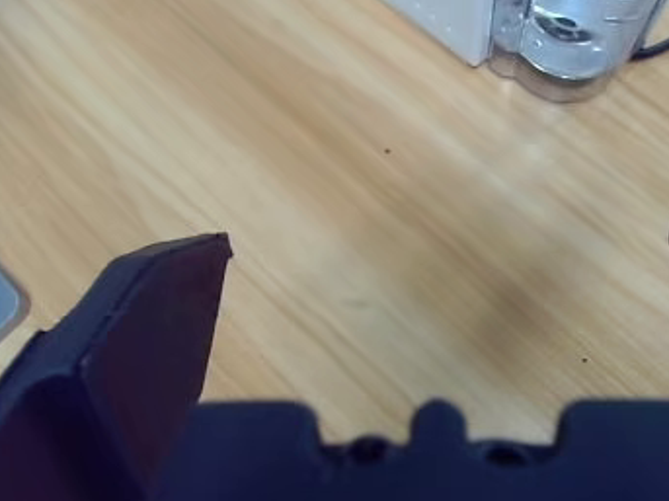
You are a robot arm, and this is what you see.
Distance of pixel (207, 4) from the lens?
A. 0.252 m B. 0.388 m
B
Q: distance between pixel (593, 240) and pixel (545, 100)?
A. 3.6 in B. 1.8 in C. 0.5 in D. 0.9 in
A
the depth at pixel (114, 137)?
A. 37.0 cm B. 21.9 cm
A
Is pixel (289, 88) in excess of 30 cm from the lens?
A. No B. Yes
B
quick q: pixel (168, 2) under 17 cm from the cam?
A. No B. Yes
A
